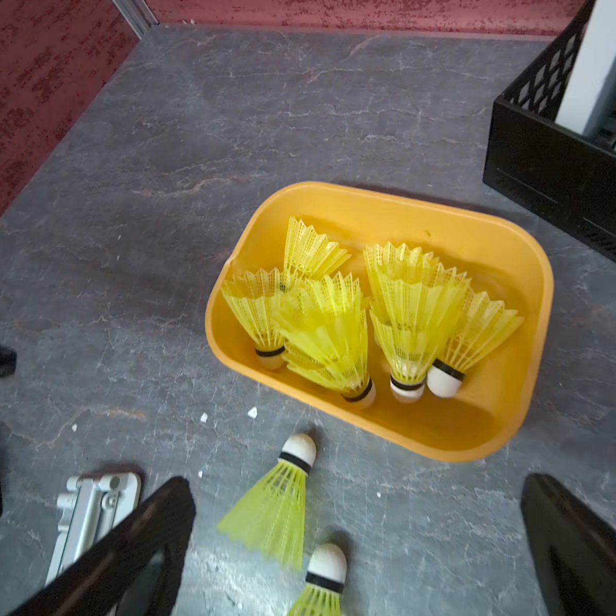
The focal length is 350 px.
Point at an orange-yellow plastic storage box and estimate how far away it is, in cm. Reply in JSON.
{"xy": [460, 428], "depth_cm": 26.3}
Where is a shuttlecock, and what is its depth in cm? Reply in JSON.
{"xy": [265, 520], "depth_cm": 23.4}
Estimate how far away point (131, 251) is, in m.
0.420
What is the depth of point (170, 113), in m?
0.510
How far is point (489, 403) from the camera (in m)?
0.266
